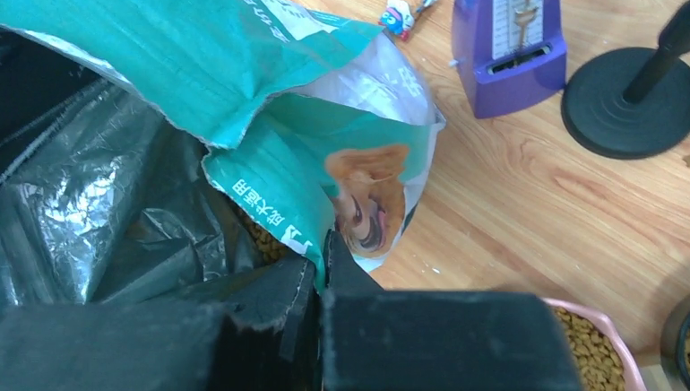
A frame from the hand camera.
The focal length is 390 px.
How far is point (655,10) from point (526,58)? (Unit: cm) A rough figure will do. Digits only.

15

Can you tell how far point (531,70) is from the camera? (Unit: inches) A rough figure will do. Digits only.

14

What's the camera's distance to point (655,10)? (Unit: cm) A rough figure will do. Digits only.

38

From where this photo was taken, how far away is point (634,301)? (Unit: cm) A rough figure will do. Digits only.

34

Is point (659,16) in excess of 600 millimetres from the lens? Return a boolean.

false

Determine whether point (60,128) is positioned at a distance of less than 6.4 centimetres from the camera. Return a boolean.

false

